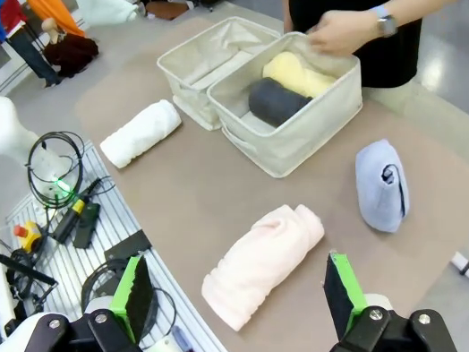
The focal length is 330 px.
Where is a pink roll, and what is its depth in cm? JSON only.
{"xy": [263, 262], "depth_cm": 50.1}
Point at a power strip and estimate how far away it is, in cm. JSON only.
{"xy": [71, 209], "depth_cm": 94.0}
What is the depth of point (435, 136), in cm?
161.7
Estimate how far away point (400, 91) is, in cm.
81.1
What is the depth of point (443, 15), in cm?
220.3
